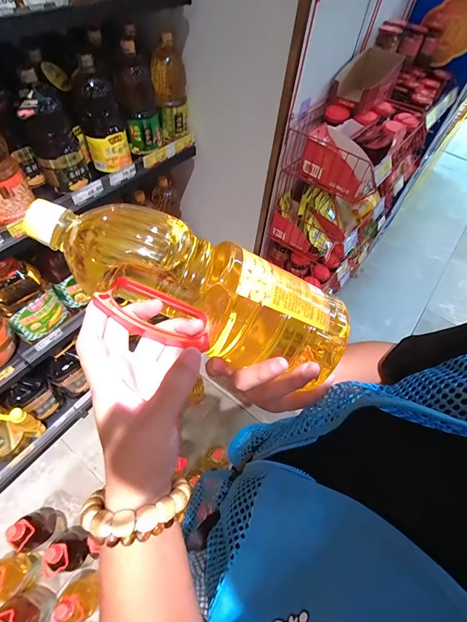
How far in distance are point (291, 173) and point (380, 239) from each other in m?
1.527

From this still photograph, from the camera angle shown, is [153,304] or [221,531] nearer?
[153,304]

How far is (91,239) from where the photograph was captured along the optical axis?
25.3 centimetres

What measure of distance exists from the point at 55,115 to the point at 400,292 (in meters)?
2.045

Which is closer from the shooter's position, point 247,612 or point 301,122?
point 247,612

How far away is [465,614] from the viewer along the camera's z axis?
0.508ft

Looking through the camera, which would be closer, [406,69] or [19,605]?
[19,605]

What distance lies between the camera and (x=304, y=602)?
0.216m

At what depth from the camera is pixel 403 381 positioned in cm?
31.3

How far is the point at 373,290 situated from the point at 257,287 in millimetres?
2020

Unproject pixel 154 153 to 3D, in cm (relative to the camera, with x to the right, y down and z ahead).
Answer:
(-24.3, -48.6, 95.8)

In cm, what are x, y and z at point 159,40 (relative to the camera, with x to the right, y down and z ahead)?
(-20.1, -73.3, 83.9)

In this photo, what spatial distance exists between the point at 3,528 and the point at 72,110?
1.442 meters

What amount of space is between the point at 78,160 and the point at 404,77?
44.48 inches

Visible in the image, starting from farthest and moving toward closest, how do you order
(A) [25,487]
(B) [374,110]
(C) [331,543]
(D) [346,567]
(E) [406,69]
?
1. (A) [25,487]
2. (E) [406,69]
3. (B) [374,110]
4. (C) [331,543]
5. (D) [346,567]

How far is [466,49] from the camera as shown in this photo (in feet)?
3.909

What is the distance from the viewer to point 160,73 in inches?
34.07

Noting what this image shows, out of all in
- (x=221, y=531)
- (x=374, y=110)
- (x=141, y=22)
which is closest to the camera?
(x=221, y=531)

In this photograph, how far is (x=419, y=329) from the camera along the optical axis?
79.39 inches

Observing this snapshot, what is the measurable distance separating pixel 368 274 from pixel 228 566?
208.9 cm

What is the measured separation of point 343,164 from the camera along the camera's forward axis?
841mm

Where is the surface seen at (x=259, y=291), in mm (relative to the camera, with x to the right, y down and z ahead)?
(21, -16, 252)

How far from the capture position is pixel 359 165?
824mm
